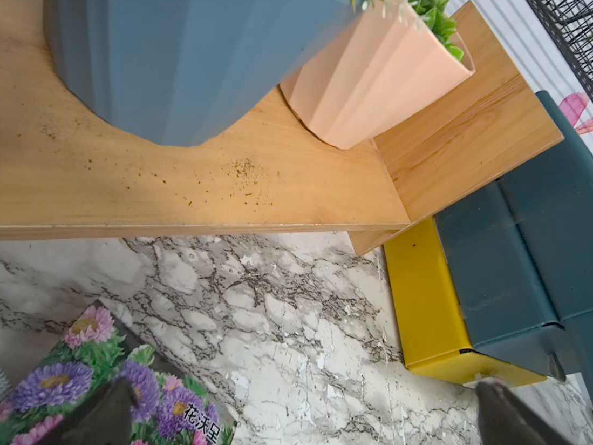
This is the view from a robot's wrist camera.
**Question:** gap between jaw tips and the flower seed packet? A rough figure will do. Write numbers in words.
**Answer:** fourteen centimetres

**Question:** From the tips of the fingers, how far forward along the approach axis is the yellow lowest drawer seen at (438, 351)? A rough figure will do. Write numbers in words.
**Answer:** eighteen centimetres

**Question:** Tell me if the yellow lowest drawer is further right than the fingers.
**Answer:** yes

